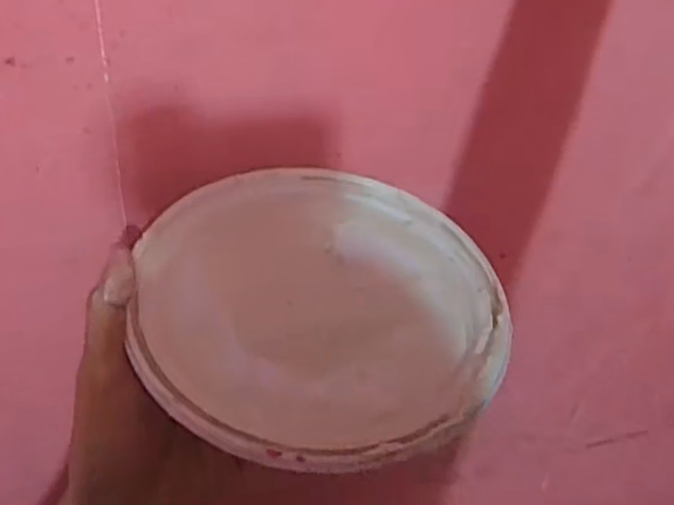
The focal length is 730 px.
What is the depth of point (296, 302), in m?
0.34
